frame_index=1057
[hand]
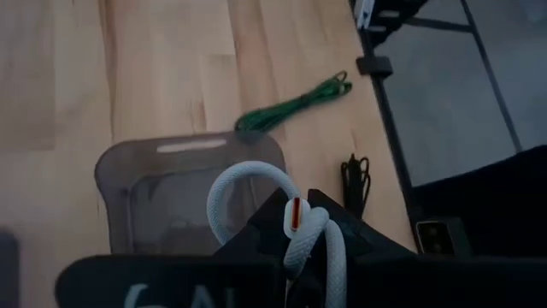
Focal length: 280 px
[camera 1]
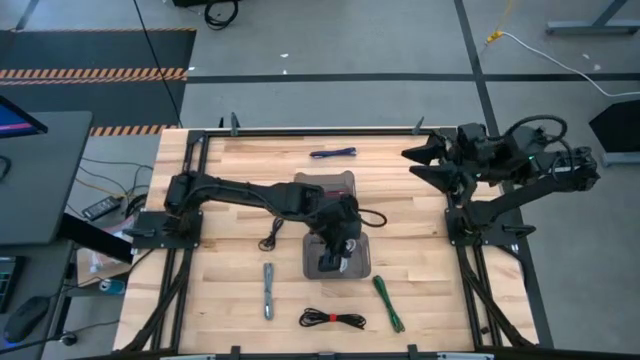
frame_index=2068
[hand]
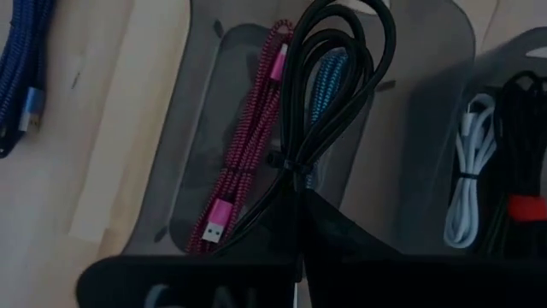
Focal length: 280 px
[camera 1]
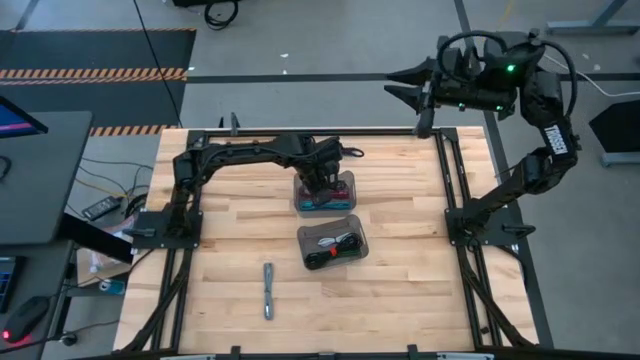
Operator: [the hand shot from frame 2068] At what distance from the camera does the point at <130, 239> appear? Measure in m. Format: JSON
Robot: {"estimate_m": 0.202}
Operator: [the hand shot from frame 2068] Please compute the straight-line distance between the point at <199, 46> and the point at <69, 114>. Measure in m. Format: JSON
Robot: {"estimate_m": 0.102}
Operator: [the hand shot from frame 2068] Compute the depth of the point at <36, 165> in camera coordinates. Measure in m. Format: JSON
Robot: {"estimate_m": 0.192}
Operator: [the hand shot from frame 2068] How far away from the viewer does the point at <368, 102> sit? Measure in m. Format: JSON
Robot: {"estimate_m": 0.213}
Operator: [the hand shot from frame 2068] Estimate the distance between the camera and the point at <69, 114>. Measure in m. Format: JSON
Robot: {"estimate_m": 0.192}
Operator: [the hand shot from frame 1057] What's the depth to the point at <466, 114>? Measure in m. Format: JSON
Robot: {"estimate_m": 1.664}
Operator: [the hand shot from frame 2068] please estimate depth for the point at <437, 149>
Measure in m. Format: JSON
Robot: {"estimate_m": 0.221}
